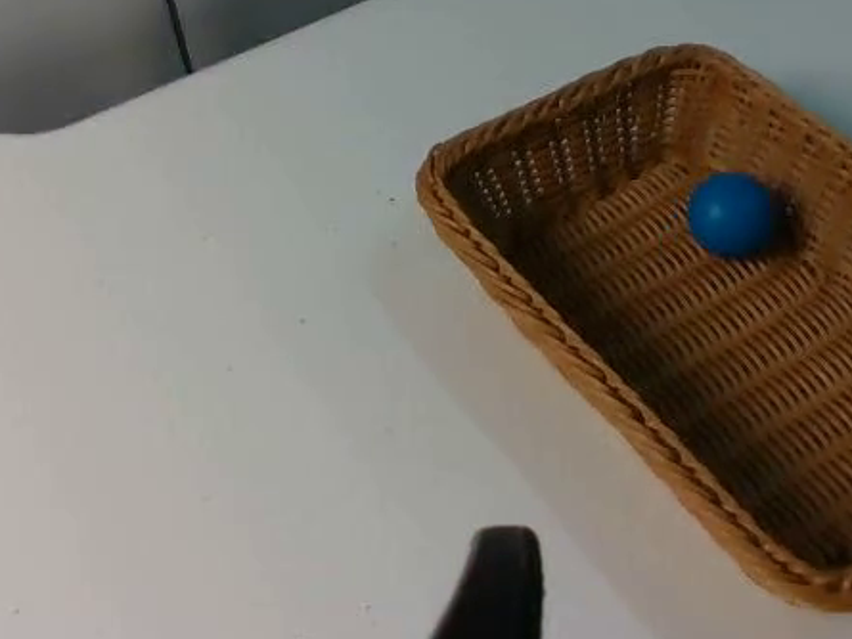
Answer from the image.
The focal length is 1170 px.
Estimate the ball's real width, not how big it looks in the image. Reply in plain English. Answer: Best guess: 4.5 centimeters.
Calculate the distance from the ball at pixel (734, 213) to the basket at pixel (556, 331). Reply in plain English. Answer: Roughly 13.0 centimeters in a straight line.
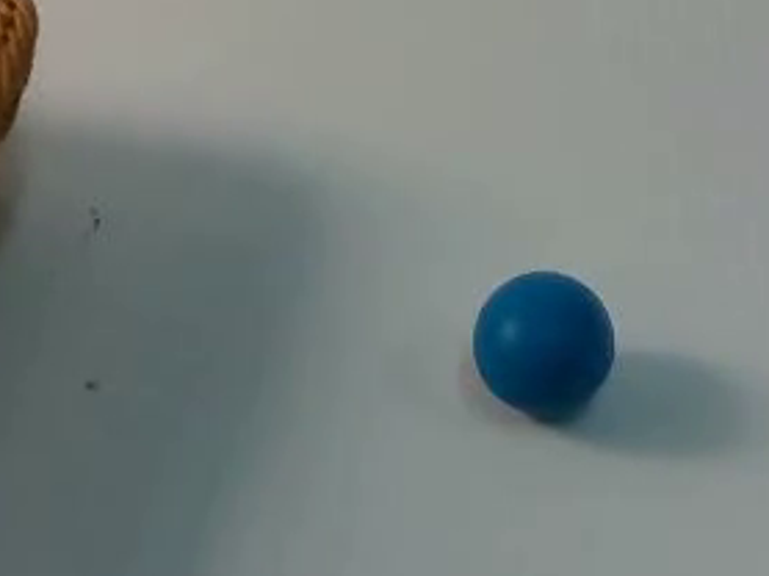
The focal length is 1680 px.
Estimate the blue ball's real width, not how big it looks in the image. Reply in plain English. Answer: Best guess: 4.0 centimeters.
